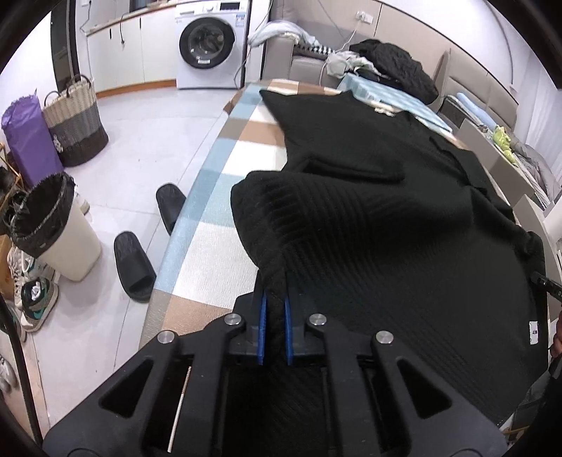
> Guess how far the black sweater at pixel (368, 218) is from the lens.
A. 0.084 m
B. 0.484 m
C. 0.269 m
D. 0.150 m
D. 0.150 m
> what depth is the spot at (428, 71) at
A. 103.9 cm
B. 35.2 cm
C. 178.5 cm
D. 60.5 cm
C. 178.5 cm
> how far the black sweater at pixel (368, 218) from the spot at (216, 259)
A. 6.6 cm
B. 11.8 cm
B. 11.8 cm
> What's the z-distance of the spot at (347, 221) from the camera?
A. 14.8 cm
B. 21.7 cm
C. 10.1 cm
A. 14.8 cm
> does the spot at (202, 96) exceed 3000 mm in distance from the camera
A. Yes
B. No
B. No
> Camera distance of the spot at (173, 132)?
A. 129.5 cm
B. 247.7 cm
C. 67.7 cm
A. 129.5 cm
